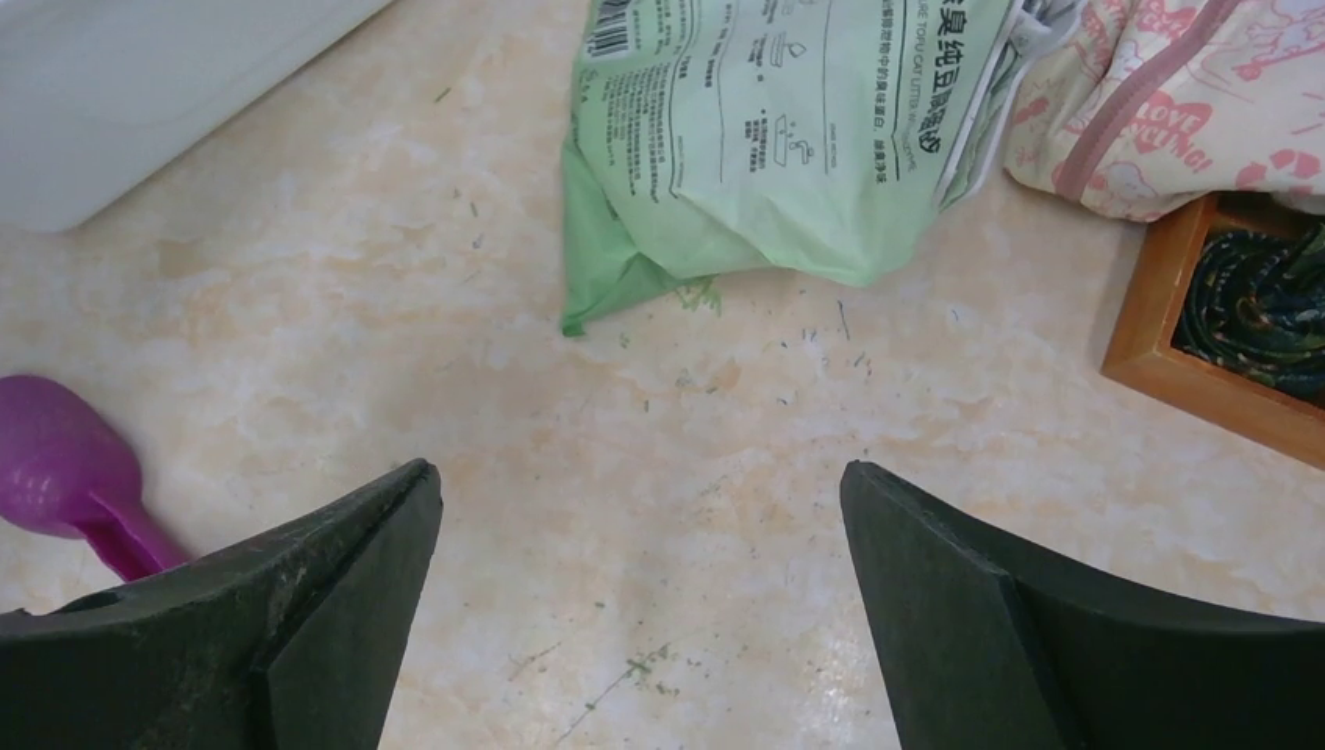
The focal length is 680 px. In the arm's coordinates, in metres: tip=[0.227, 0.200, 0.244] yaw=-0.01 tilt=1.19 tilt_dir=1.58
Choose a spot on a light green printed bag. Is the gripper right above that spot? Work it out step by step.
Light green printed bag: pixel (788, 121)
Going straight down, the gripper lands at: (668, 553)
Error right in the picture ~ 0.058 m
Error up in the picture ~ 0.183 m
Picture right, in the arm's axes = (cos(yaw), sin(yaw)) = (cos(-0.01), sin(-0.01)) = (1.000, -0.010)
Picture up, in the arm's axes = (-sin(yaw), cos(yaw)) = (0.010, 1.000)
Move = error right * picture right + error up * picture up = 0.058 * (1.000, -0.010) + 0.183 * (0.010, 1.000) = (0.060, 0.182) m
Goal = tip + move = (0.227, 0.200) + (0.060, 0.182) = (0.287, 0.382) m
Length of the move = sqrt(0.060**2 + 0.182**2) = 0.192 m
Lined up (within 0.02 m)? 0.192 >= 0.02, so no
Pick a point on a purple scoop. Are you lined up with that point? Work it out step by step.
Purple scoop: pixel (71, 475)
Going straight down, the gripper lands at: (668, 553)
Error right in the picture ~ -0.315 m
Error up in the picture ~ 0.037 m
Picture right, in the arm's axes = (cos(yaw), sin(yaw)) = (cos(-0.01), sin(-0.01)) = (1.000, -0.010)
Picture up, in the arm's axes = (-sin(yaw), cos(yaw)) = (0.010, 1.000)
Move = error right * picture right + error up * picture up = -0.315 * (1.000, -0.010) + 0.037 * (0.010, 1.000) = (-0.315, 0.040) m
Goal = tip + move = (0.227, 0.200) + (-0.315, 0.040) = (-0.088, 0.240) m
Length of the move = sqrt((-0.315)**2 + 0.040**2) = 0.318 m
Lined up (within 0.02 m)? 0.318 >= 0.02, so no
